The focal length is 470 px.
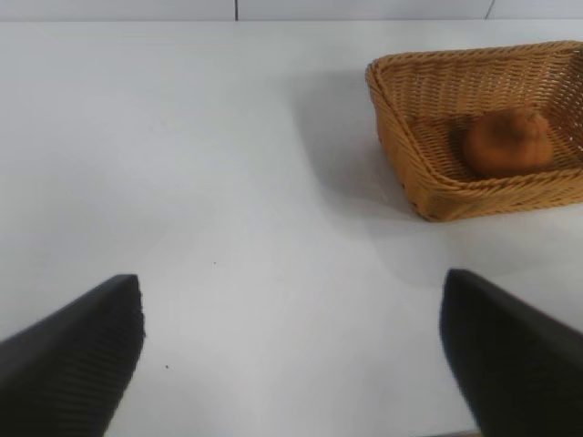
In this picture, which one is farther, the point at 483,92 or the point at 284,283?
the point at 483,92

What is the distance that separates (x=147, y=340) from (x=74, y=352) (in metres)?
0.30

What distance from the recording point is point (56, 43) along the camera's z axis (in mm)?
600

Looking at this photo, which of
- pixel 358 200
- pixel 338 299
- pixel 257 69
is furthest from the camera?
pixel 257 69

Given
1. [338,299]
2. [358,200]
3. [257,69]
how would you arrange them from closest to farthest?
1. [338,299]
2. [358,200]
3. [257,69]

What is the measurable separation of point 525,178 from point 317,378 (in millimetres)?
245

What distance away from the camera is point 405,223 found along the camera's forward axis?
46.4 centimetres

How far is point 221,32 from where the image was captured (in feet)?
2.13

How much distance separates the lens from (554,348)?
0.08 m

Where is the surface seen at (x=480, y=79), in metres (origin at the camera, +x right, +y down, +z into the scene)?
(0.203, -0.141, 0.525)

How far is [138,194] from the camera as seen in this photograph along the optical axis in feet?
1.51

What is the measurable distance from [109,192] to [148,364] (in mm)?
182

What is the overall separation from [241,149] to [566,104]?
37.6 cm

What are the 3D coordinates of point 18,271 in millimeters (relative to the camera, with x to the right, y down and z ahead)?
(-232, 54, 395)

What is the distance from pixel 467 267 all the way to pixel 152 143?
13.49 inches

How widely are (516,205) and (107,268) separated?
0.38 meters

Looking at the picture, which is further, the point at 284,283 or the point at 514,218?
the point at 514,218

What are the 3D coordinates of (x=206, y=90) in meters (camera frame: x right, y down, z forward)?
(-0.110, -0.140, 0.570)

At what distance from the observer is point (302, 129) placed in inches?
21.29

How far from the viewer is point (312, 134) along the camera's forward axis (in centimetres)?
53.7

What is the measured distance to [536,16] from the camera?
75.0cm

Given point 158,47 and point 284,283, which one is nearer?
point 284,283

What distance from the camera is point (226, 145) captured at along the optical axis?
514 millimetres
